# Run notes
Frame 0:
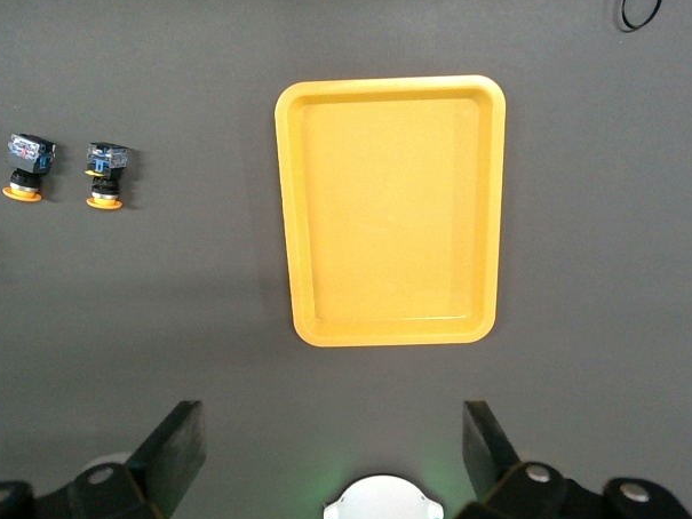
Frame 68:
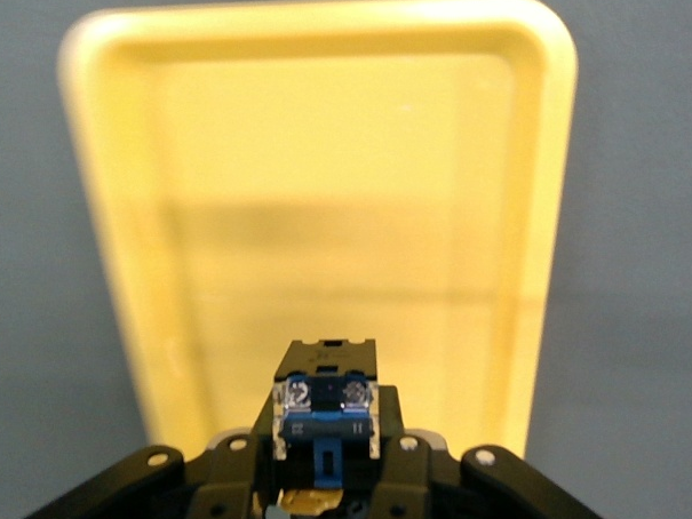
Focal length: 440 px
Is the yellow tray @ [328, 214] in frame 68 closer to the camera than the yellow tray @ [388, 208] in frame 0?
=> Yes.
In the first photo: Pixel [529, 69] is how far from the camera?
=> Approximately 51.4 cm.
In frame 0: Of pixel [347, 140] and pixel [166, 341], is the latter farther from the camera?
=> Yes.
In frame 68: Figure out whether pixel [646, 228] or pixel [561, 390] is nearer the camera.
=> Pixel [646, 228].
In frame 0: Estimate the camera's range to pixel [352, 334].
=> Approximately 60.3 cm.
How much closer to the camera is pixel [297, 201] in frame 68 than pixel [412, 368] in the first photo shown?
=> 35.7 cm.
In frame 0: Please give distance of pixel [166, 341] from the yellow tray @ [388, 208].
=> Approximately 36.9 cm.
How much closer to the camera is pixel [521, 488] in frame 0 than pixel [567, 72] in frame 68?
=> 11.3 cm.
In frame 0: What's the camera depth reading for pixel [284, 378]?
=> Approximately 64.7 cm.
